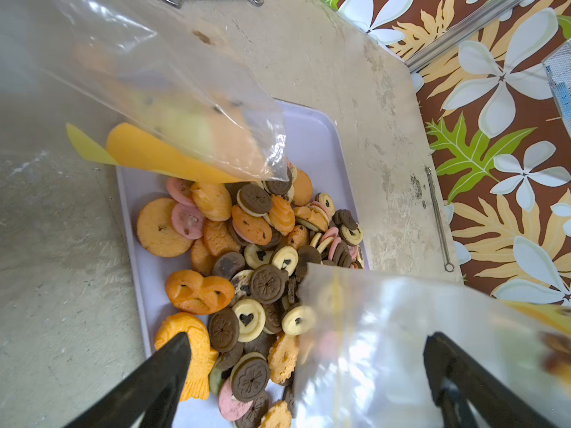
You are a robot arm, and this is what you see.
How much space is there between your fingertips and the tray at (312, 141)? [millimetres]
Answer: 275 millimetres.
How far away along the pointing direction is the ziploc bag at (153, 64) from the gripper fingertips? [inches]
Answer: 2.5 inches.
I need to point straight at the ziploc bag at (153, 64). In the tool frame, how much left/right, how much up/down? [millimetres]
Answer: 71 millimetres left and 95 millimetres up.
